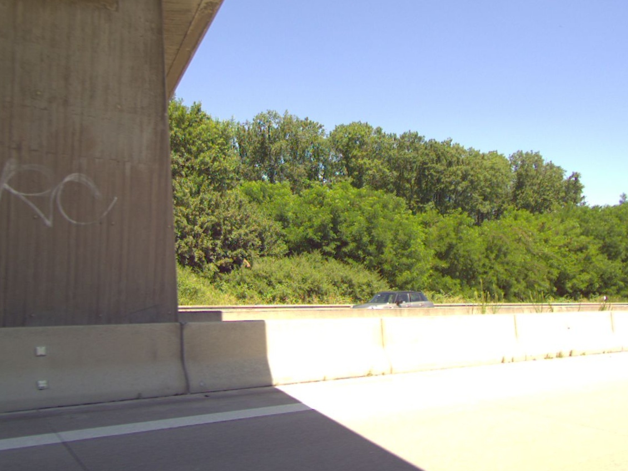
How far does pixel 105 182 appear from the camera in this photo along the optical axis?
280 inches

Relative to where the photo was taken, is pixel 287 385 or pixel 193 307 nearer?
pixel 287 385

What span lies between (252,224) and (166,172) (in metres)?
29.6

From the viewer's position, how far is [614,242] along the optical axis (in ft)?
199

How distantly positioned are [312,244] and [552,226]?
3089cm

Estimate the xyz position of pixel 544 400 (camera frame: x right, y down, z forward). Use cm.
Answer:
(276, 193, 697)

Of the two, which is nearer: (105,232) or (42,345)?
(42,345)

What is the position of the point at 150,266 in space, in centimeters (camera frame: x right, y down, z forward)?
(-232, 42, 752)

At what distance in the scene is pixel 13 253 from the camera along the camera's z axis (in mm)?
6401

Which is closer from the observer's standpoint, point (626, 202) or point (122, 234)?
point (122, 234)

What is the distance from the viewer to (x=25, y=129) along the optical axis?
645 cm

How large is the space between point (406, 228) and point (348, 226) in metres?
5.39

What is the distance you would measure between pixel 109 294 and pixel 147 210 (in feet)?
4.07

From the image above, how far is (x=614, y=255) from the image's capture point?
62332mm

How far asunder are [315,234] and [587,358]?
3482 cm

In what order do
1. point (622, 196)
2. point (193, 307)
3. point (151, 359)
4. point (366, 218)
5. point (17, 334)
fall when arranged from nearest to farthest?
point (17, 334) < point (151, 359) < point (193, 307) < point (366, 218) < point (622, 196)

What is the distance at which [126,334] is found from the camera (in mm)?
6389

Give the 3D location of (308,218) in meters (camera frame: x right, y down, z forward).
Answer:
(-0.54, -1.39, 46.54)

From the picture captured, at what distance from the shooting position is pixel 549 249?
50.1 metres

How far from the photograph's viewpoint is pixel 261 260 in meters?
36.3

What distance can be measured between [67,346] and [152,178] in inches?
103

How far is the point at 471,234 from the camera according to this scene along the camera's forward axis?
49.1m

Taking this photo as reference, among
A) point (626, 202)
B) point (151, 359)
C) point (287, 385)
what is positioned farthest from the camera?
point (626, 202)
